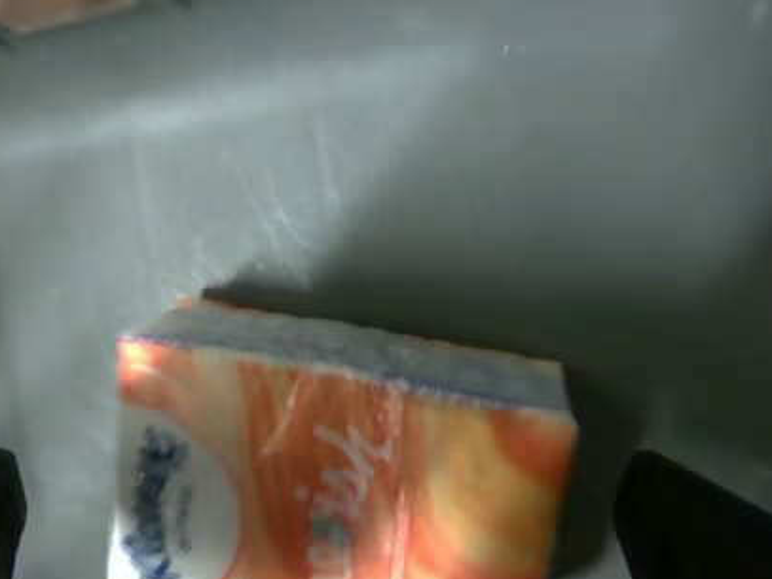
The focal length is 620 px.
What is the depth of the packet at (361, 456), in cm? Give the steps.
True size ≈ 7.0 cm
Endpoints: (118, 456), (569, 456)
Size in pixels = 569 - 118 = 451 px
Distance from the camera = focal length × true size / size in pixels = 620 × 7.0 / 451 = 9.6 cm
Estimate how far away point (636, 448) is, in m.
0.110
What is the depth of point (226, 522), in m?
0.099
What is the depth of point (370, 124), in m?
0.112
